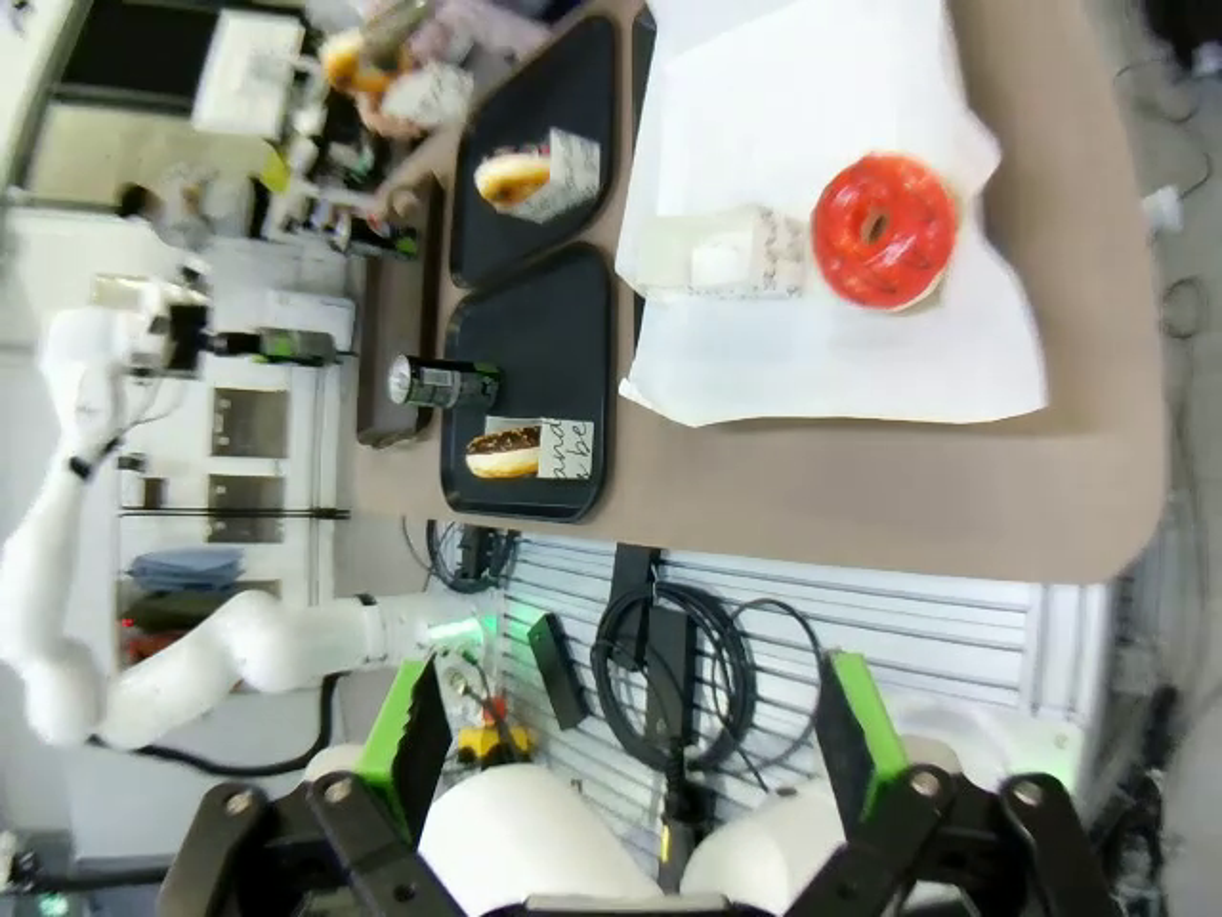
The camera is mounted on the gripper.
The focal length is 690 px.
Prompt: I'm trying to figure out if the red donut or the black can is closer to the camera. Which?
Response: red donut

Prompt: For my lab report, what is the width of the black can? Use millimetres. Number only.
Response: 50

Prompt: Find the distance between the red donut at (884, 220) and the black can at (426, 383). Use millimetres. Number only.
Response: 486

